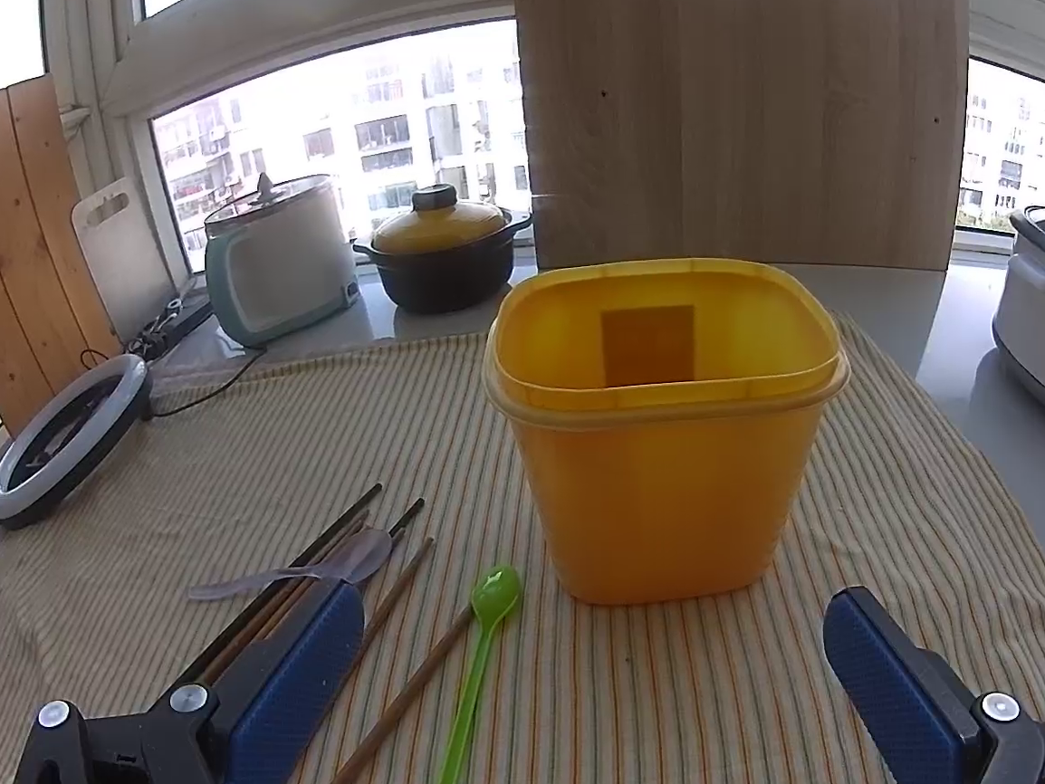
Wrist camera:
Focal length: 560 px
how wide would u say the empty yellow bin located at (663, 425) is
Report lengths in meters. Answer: 0.114 meters
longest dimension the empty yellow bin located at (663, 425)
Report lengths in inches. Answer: 6.8 inches
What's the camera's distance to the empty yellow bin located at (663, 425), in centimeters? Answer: 18.7 centimeters
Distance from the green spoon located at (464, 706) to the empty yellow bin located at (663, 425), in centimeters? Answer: 16.4 centimeters
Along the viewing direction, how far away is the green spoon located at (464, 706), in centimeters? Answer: 23.2 centimeters
